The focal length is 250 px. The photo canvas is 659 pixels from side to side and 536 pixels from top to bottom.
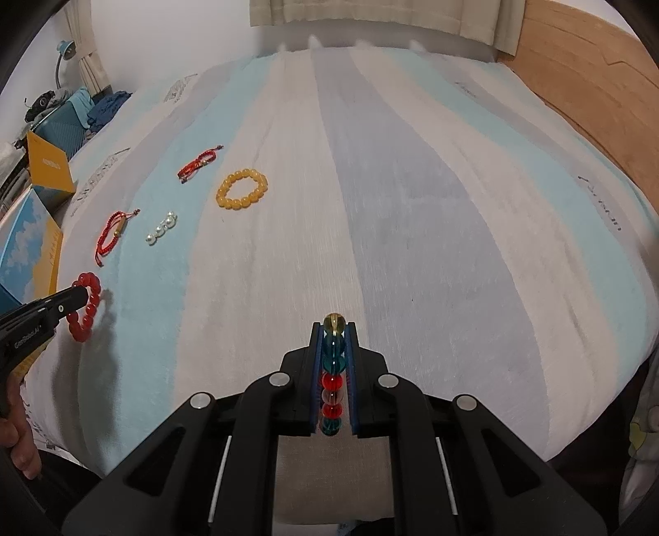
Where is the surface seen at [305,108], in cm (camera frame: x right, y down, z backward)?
(-6.1, -31.3, -42.3)

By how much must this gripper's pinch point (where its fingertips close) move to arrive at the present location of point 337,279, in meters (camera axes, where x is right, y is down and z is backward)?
(0.000, -0.028, -0.068)

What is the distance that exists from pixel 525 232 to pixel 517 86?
1035mm

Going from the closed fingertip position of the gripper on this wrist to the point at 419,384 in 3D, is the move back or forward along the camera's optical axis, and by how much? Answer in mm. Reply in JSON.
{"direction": "forward", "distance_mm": 23}

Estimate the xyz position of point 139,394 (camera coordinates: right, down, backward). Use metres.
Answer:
(-0.160, 0.102, -0.139)

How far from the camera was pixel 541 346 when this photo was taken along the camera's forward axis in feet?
0.520

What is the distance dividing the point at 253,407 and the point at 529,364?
205 millimetres

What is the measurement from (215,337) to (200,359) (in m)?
0.021

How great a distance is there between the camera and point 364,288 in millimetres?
194

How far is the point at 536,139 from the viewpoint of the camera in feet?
1.305

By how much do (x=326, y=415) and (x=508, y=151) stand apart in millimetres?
471

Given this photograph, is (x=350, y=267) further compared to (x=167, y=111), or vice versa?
(x=167, y=111)

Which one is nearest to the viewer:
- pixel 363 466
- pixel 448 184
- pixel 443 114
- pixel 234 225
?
pixel 363 466

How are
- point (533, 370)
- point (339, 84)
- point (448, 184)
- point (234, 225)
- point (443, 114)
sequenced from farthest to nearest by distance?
point (339, 84) → point (443, 114) → point (448, 184) → point (234, 225) → point (533, 370)

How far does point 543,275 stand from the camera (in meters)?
0.197

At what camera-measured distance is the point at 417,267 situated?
0.668 feet

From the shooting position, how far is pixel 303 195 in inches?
9.89

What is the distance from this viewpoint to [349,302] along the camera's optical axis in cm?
18.7

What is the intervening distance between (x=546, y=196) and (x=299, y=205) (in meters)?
0.350

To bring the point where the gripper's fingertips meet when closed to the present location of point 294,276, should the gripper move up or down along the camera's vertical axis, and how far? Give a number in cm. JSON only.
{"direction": "up", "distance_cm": 3.0}

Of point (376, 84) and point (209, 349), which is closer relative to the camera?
point (209, 349)

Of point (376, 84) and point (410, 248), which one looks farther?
point (376, 84)

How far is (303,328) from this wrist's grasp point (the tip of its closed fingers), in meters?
0.053

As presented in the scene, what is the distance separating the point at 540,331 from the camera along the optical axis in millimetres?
166

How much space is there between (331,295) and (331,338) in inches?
3.20

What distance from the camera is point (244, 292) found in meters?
0.191

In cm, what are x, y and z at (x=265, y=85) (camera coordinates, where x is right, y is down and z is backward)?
(-19.8, -50.7, -55.0)
